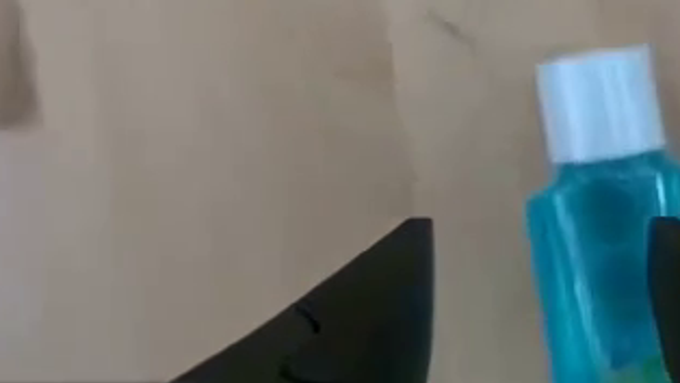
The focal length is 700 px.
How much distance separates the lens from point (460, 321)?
0.161m

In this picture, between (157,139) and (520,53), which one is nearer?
(520,53)

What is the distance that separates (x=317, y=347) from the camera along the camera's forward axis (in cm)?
6.9

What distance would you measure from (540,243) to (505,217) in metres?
0.022

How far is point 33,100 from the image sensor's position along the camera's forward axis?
0.200 metres

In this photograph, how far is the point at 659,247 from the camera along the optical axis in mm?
96

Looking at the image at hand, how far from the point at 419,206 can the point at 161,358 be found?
7.9cm

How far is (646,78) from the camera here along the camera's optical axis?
12.5 cm

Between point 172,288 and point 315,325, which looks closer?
point 315,325

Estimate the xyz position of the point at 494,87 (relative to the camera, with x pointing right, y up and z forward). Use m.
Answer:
(0.034, 0.023, 0.151)

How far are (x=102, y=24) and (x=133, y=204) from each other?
0.046 meters

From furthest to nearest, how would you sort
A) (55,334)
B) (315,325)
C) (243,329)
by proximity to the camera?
(55,334)
(243,329)
(315,325)

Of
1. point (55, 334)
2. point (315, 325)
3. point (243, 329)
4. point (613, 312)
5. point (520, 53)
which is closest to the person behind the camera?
point (315, 325)

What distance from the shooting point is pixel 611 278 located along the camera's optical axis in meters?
0.124

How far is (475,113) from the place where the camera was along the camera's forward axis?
154mm

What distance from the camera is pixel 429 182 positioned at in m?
0.160

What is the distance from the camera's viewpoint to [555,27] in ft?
0.474

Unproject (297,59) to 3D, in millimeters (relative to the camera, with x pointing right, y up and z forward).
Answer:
(-9, 32, 169)

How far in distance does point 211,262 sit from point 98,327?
3.8cm

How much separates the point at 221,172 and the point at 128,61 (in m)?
0.038

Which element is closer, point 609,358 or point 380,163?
point 609,358

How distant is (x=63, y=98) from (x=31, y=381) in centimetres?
7.6

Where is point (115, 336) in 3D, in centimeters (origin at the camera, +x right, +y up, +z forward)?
(-5.6, -3.7, 19.8)
